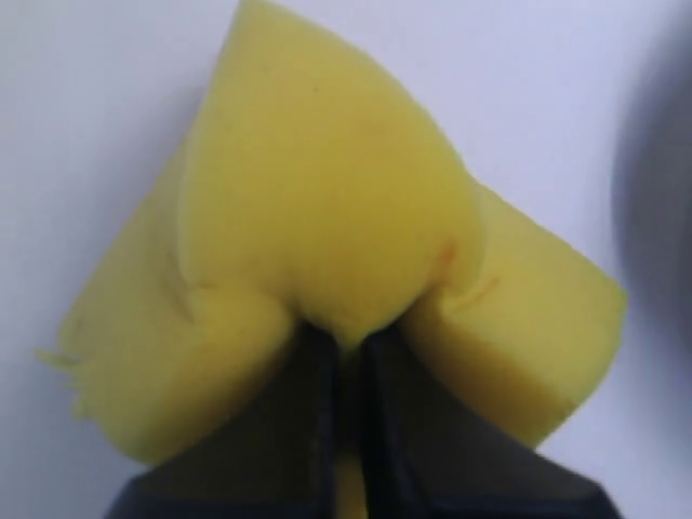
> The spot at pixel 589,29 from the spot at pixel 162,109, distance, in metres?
Roughly 0.132 m
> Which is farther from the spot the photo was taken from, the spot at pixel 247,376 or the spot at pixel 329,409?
The spot at pixel 247,376
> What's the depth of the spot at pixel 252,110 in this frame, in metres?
Roughly 0.099 m
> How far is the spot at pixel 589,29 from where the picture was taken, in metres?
Roughly 0.164 m
